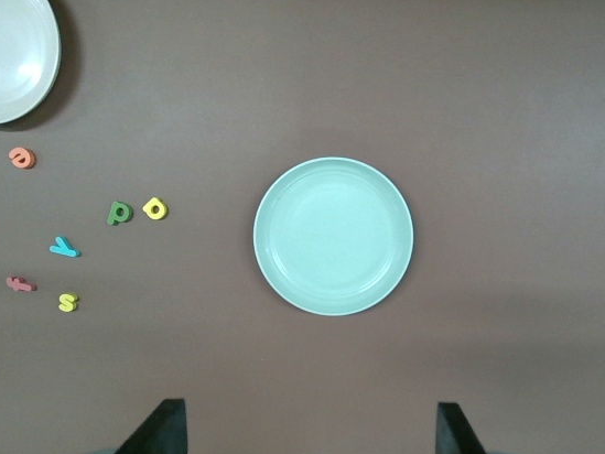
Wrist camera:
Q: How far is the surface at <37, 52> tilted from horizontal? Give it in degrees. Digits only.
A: 9
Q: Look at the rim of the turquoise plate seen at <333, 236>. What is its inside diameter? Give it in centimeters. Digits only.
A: 18.7
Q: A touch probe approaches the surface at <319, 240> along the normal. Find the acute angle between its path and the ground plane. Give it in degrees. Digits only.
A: 89
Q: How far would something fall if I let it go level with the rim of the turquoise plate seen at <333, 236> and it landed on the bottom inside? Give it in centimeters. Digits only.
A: 2.2
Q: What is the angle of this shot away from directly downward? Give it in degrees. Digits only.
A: 8
